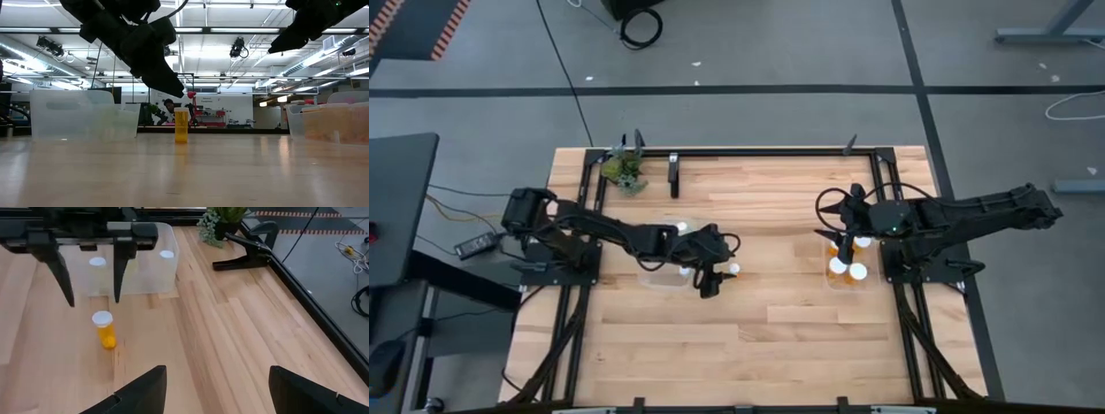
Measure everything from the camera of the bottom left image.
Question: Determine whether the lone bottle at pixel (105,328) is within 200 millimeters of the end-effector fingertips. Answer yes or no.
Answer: No.

